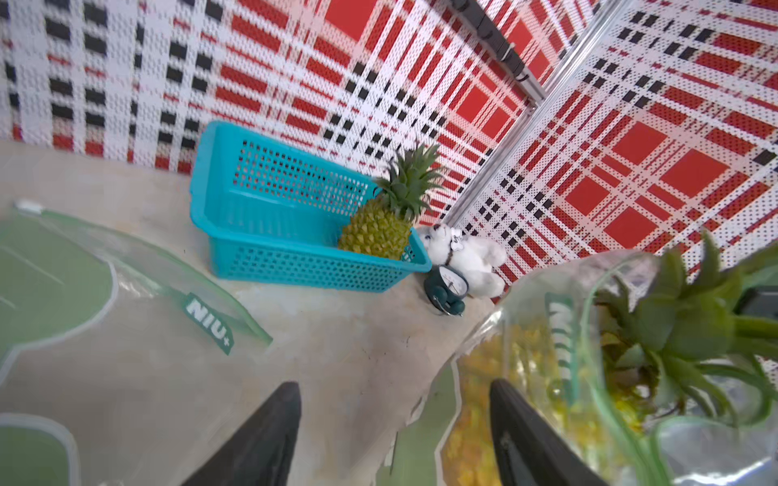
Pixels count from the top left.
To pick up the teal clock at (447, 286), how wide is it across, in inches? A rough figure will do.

~3 in

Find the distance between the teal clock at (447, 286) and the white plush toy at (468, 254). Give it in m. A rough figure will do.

~0.10 m

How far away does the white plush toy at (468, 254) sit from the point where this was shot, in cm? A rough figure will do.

~64 cm

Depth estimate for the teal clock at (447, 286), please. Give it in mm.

~589 mm

